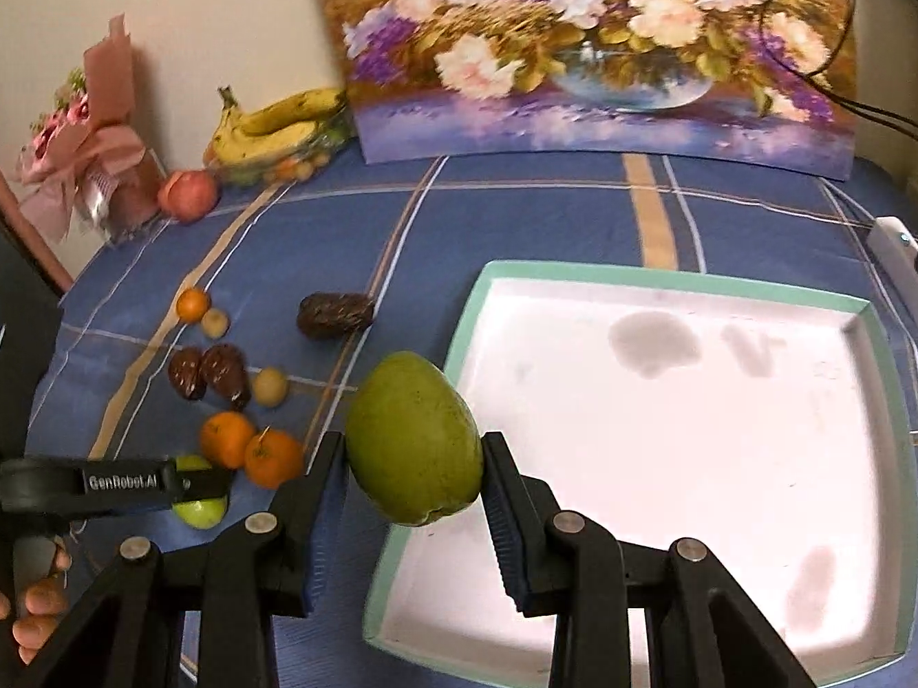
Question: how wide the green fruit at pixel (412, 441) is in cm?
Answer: 3.5 cm.

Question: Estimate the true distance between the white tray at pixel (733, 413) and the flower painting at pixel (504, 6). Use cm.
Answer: 39.6 cm.

